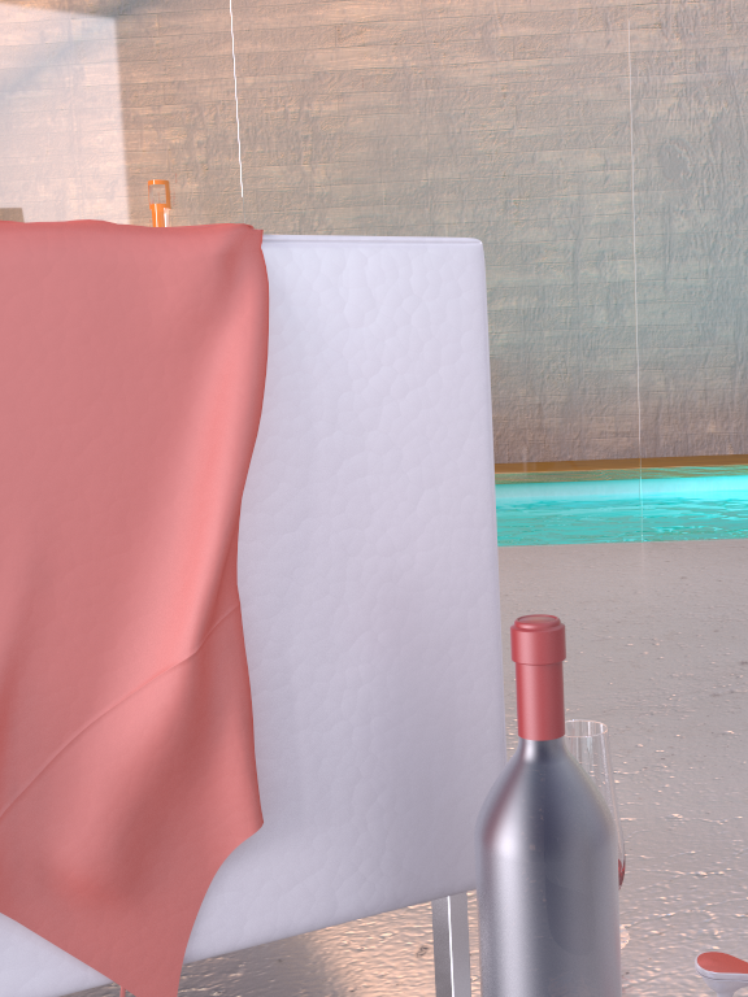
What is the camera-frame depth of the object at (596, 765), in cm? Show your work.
Edges: (586, 720), (621, 948)
True size across the view ~ 24.8 cm
Apparent size = sqrt((621 - 586)**2 + (948 - 720)**2) = 231 px
Focal length ~ 1150 px
Distance = focal length * true size / apparent size = 1150 * 24.8 / 231 = 123.5 cm
